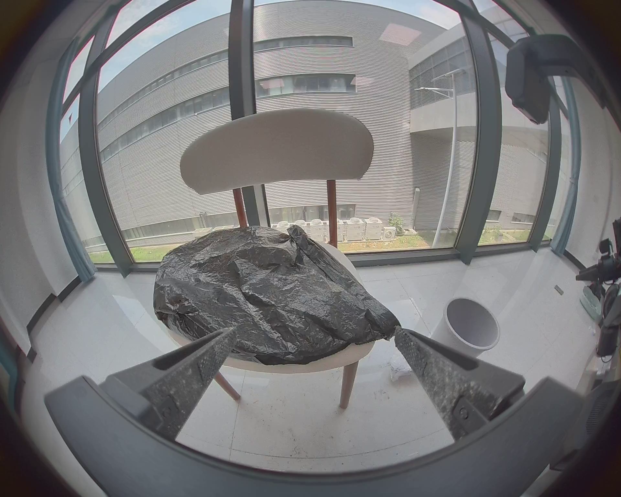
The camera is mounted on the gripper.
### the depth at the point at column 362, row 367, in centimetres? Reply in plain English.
The point at column 362, row 367 has a depth from the camera of 54 centimetres.

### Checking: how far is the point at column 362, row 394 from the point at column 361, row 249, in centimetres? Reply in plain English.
Taking depth into account, the point at column 362, row 394 and the point at column 361, row 249 are 82 centimetres apart.

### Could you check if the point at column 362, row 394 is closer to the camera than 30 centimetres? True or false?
False

